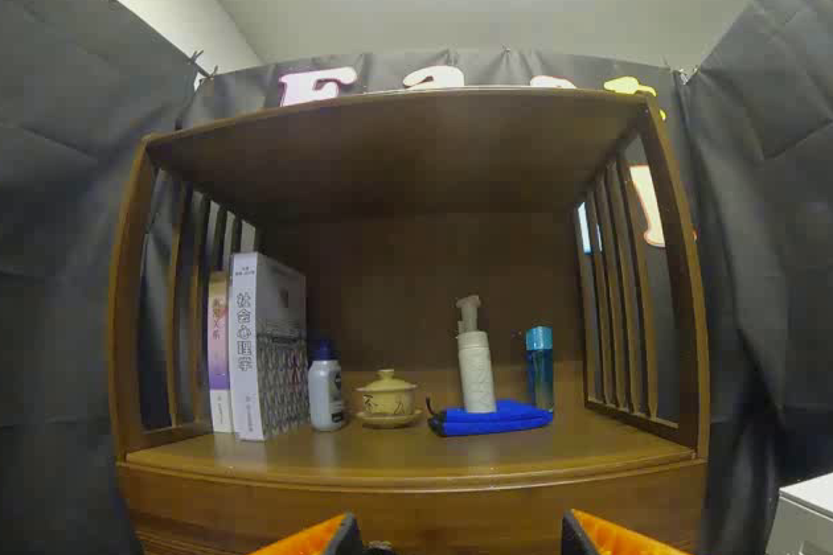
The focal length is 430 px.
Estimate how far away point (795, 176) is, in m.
0.84
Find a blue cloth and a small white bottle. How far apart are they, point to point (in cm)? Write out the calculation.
Blue cloth: at (515, 415), depth ≈ 56.0 cm
Small white bottle: at (325, 406), depth ≈ 58.6 cm
Difference in the image plane ≈ 26.2 cm
Depth difference = 58.6 - 56.0 = 2.6 cm
Distance = √(difference in the image plane² + depth difference²) = √(26.2² + 2.6²) = 26.3 cm
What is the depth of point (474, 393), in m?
0.60
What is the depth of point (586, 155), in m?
0.59
